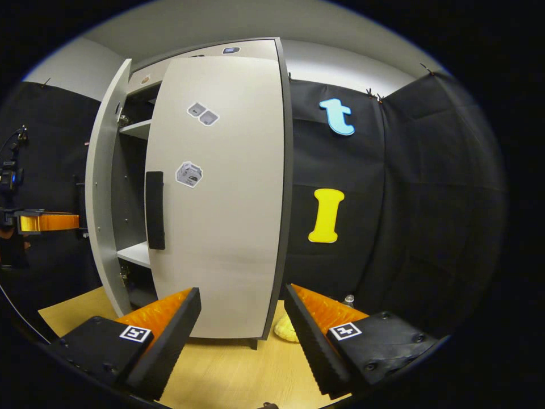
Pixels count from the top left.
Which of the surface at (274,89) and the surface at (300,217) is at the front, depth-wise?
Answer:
surface at (274,89)
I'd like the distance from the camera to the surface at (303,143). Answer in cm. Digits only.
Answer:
90.0
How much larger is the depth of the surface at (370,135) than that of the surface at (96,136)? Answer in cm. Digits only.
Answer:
60.0
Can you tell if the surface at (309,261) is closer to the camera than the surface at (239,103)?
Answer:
nope
